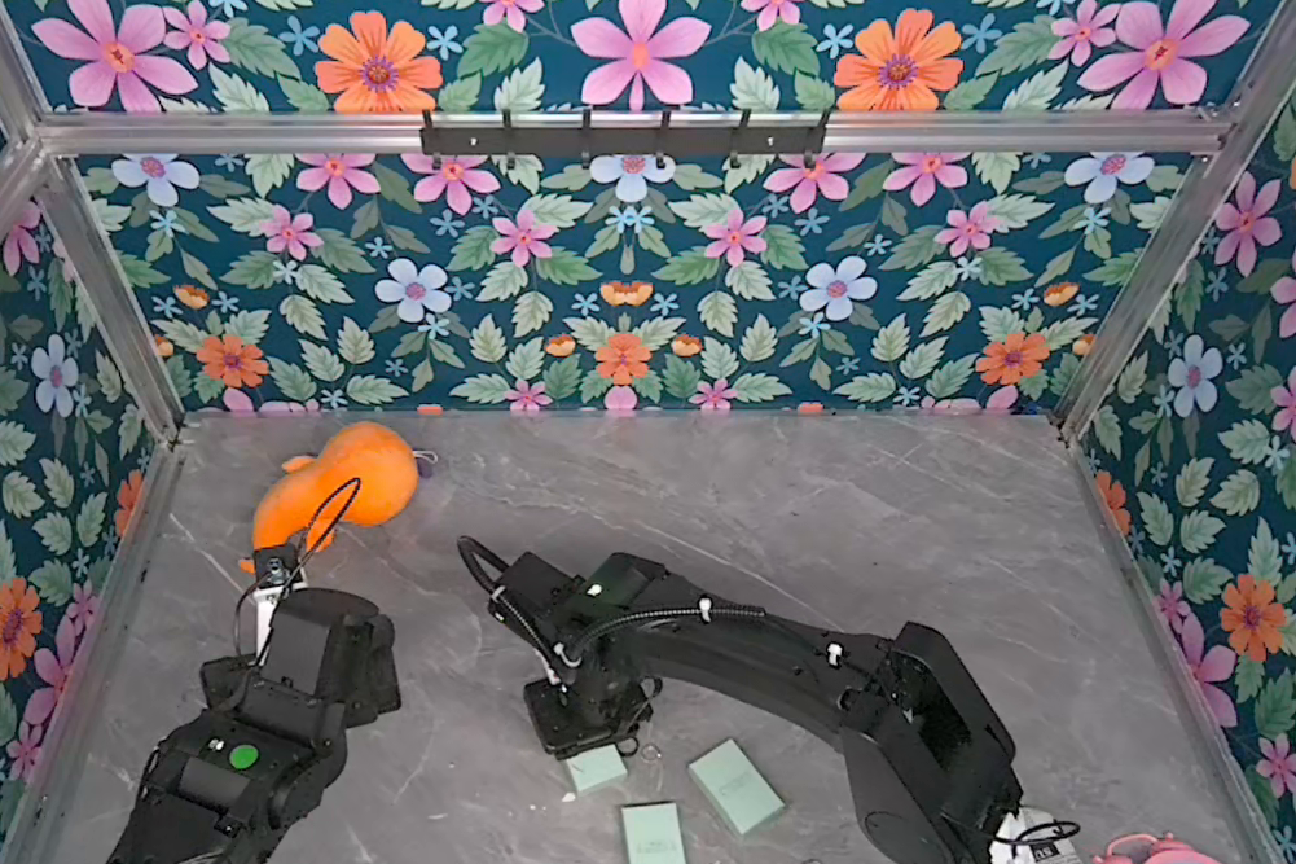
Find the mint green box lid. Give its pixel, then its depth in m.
(655, 854), 0.856 m
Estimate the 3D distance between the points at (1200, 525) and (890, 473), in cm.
33.0
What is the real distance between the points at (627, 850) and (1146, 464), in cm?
77.5
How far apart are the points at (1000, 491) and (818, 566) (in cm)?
26.4
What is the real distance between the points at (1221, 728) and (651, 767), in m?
0.619
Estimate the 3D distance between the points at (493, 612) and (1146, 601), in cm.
80.6
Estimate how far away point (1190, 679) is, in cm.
104.7
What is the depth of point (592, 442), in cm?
121.0
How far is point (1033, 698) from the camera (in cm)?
98.1
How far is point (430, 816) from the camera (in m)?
0.905
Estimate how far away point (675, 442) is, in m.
1.212
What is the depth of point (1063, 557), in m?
1.087
